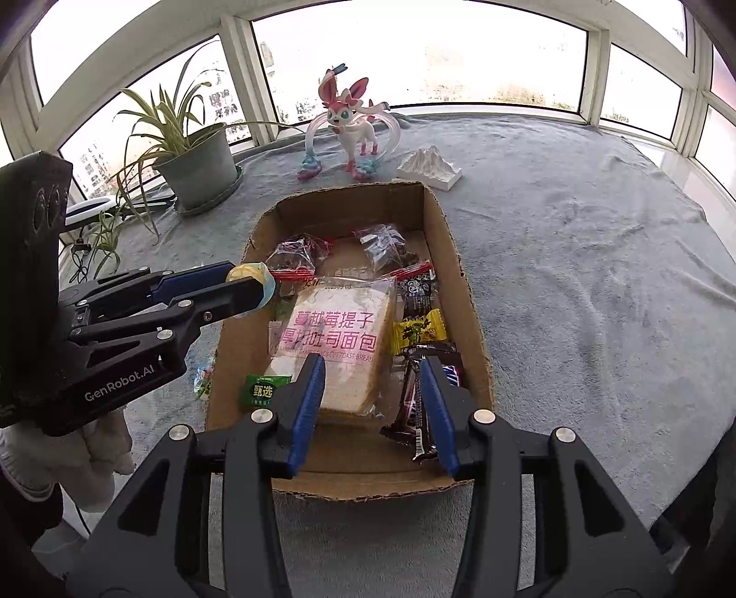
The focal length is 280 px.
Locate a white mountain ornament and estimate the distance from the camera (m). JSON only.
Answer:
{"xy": [430, 168], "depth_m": 0.365}

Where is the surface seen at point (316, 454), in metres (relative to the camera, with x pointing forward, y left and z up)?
(0.181, 0.039, -0.121)

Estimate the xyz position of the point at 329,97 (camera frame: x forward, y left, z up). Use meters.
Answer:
(0.344, 0.059, 0.282)

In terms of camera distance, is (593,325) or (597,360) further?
(593,325)

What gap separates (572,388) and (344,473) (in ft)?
0.635

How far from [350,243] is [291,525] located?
0.913ft

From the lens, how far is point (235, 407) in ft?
0.571

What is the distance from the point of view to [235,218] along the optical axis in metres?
0.389

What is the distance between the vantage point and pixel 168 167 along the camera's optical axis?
13.38 inches

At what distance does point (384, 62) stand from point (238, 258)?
0.509 meters

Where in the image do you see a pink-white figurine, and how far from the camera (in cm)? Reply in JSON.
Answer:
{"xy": [350, 124], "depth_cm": 36.4}

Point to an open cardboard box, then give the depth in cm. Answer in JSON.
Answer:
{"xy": [442, 216], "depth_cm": 22.9}

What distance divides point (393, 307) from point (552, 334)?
0.150 metres

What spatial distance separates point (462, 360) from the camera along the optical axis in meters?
0.187

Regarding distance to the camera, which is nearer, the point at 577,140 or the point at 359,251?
the point at 359,251

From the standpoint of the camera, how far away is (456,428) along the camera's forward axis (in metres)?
0.073

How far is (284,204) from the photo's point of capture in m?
0.279

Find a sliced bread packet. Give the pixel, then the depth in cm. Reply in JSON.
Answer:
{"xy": [341, 341], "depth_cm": 19.1}

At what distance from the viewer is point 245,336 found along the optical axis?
0.690ft

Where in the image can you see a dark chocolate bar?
(414,400)

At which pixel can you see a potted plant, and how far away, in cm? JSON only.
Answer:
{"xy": [198, 170], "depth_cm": 37.2}

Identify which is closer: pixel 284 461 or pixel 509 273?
pixel 284 461

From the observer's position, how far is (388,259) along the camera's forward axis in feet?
0.831
